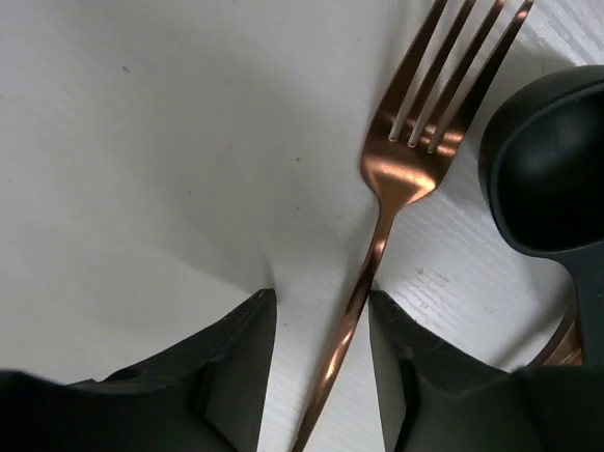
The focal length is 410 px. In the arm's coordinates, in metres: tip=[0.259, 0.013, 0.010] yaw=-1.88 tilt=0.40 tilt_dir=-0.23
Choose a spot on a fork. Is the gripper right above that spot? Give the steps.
Fork: at (407, 158)
Spot straight below the gripper: (319, 296)
Offset right in the image ≈ 0.028 m
Offset up in the image ≈ 0.053 m
Image right, in the arm's axes = (cos(yaw), sin(yaw)) = (cos(-1.88), sin(-1.88)) = (-0.304, -0.953)
Image up, in the arm's axes = (-sin(yaw), cos(yaw)) = (0.953, -0.304)
Move = offset right × image right + offset up × image up = 0.028 × (-0.304, -0.953) + 0.053 × (0.953, -0.304) = (0.042, -0.043) m
Target = tip + move = (0.259, 0.013) + (0.042, -0.043) = (0.301, -0.030) m
Distance to move = √(0.042² + (-0.043)²) = 0.060 m
Lined up (within 0.02 m)? 0.060 ≥ 0.02, so no
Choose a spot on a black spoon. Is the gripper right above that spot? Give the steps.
Black spoon: at (573, 165)
Spot straight below the gripper: (319, 296)
Offset right in the image ≈ 0.070 m
Offset up in the image ≈ 0.055 m
Image right, in the arm's axes = (cos(yaw), sin(yaw)) = (cos(-1.88), sin(-1.88)) = (-0.304, -0.953)
Image up, in the arm's axes = (-sin(yaw), cos(yaw)) = (0.953, -0.304)
Move = offset right × image right + offset up × image up = 0.070 × (-0.304, -0.953) + 0.055 × (0.953, -0.304) = (0.031, -0.083) m
Target = tip + move = (0.259, 0.013) + (0.031, -0.083) = (0.290, -0.070) m
Distance to move = √(0.031² + (-0.083)²) = 0.089 m
Lined up (within 0.02 m)? 0.089 ≥ 0.02, so no
